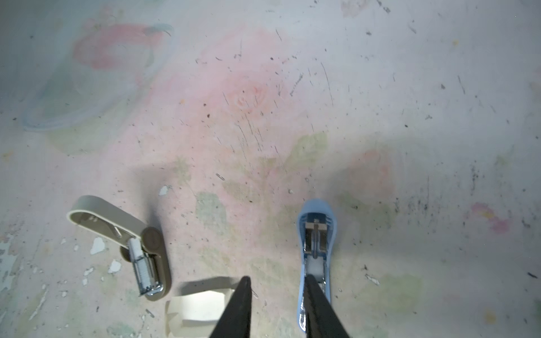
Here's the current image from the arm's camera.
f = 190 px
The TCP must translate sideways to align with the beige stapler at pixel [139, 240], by 0.132 m left.
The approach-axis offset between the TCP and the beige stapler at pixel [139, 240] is 0.082 m.
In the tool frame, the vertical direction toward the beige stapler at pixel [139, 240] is down.
